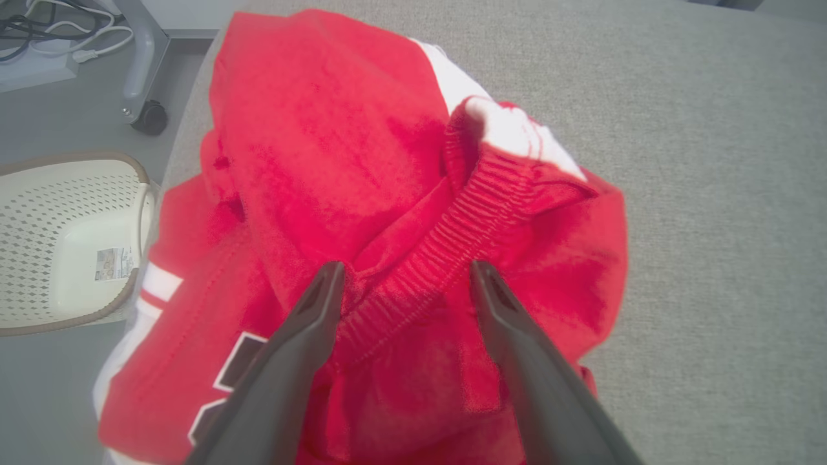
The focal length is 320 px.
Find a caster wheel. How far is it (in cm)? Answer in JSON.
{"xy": [149, 119], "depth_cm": 56.7}
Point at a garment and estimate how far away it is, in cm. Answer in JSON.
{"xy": [362, 162], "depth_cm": 10.7}
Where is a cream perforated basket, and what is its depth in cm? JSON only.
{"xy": [65, 239], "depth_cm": 51.4}
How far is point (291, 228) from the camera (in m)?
0.101
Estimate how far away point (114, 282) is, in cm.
49.1
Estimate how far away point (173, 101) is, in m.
0.601
